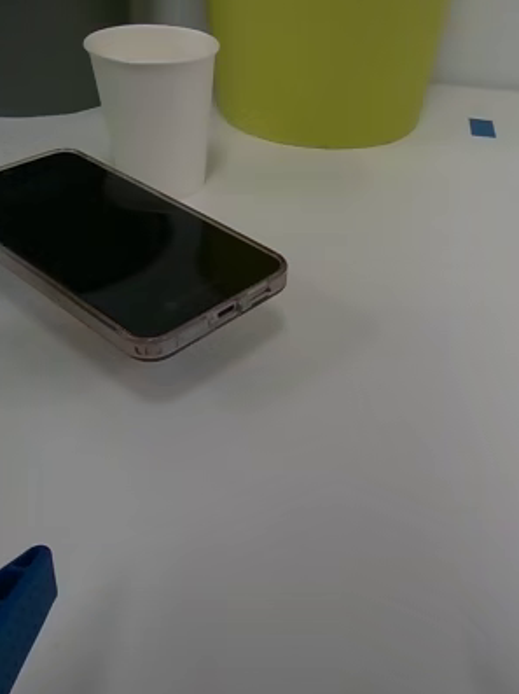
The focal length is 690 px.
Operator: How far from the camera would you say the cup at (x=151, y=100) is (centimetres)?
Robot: I'd estimate 36.5 centimetres.
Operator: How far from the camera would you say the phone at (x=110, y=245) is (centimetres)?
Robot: I'd estimate 29.4 centimetres.
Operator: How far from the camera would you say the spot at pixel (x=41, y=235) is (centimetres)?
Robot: I'd estimate 29.8 centimetres.
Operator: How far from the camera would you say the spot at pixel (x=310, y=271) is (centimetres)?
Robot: I'd estimate 35.4 centimetres.
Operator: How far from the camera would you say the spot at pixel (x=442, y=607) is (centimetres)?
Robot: I'd estimate 20.5 centimetres.
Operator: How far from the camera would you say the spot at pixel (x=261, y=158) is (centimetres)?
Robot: I'd estimate 46.6 centimetres.
